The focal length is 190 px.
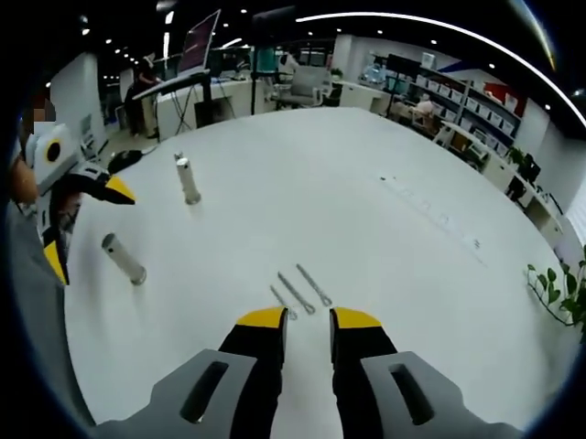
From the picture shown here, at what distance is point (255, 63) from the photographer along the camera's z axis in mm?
1287

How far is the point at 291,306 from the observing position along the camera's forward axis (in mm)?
164

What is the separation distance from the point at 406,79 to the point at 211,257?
586.8cm

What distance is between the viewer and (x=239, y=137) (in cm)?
41.9

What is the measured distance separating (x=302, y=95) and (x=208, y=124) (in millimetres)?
2084

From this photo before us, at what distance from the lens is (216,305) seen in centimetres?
15.4

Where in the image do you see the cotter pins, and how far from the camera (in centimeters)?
(297, 293), 17.3 centimeters

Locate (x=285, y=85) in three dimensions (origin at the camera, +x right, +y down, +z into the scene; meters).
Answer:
(-0.240, -1.973, 2.251)

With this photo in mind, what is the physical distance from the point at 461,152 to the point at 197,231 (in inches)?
200.60

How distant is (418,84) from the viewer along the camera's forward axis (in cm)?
335.5

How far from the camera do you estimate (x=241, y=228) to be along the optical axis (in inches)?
8.79

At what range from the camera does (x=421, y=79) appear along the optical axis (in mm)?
3206

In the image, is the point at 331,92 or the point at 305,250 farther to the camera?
the point at 331,92

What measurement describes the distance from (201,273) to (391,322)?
0.638 feet

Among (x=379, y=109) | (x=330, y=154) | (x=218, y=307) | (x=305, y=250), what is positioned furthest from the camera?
(x=379, y=109)

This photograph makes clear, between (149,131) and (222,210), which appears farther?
(149,131)

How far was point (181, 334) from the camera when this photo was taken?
0.13m

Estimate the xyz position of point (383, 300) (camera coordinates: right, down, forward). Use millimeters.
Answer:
(82, 77, 173)
